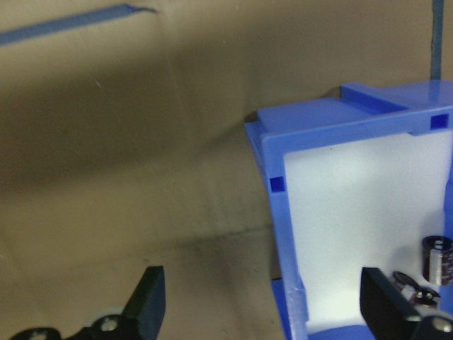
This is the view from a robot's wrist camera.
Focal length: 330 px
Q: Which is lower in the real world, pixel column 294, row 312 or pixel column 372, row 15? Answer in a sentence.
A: It's pixel column 372, row 15.
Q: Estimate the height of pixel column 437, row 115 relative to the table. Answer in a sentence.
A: It's 12.4 cm up.
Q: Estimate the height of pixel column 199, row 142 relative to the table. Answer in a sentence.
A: It's 0.0 cm up.
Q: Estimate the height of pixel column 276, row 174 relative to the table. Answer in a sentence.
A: Its height is 12.6 cm.
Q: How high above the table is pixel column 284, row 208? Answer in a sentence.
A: Its height is 12.3 cm.
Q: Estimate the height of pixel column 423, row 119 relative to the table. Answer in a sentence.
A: It's 12.6 cm up.
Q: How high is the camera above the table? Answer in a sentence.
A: The camera is at 30.9 cm.
